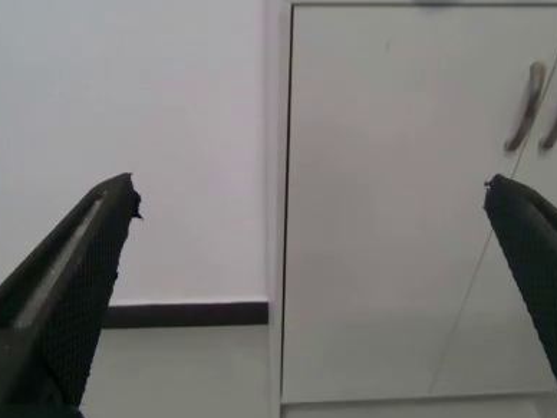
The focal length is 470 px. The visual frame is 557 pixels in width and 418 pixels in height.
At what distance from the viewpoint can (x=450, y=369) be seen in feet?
2.062

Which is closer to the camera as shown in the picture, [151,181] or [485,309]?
[485,309]

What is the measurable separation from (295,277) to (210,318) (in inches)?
15.70

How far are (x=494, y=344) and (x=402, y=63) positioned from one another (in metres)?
0.409

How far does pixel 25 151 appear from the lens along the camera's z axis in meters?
0.625

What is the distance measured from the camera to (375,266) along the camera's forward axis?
482 millimetres

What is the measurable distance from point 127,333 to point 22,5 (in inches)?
21.51

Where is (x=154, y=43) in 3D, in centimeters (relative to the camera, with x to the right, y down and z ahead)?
(-14.9, -19.8, 55.8)

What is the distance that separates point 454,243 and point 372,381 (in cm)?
25.8

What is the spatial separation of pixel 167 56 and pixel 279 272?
299 mm

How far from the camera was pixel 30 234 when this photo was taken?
70.5 cm

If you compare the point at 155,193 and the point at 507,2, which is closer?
the point at 507,2

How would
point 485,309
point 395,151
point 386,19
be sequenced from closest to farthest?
point 386,19 → point 395,151 → point 485,309

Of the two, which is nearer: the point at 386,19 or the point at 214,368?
the point at 386,19

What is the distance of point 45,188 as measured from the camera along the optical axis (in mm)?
662

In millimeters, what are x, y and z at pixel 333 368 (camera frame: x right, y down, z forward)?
(70, 203, 599)

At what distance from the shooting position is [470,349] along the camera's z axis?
598 millimetres

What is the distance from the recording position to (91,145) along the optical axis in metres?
0.628

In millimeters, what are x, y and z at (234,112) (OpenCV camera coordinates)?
(-58, -126, 613)

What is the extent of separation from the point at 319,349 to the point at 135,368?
1.231 ft

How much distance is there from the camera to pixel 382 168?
40.5 centimetres

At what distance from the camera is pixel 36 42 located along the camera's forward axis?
21.52 inches

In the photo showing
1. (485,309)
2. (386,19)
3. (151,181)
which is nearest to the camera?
(386,19)
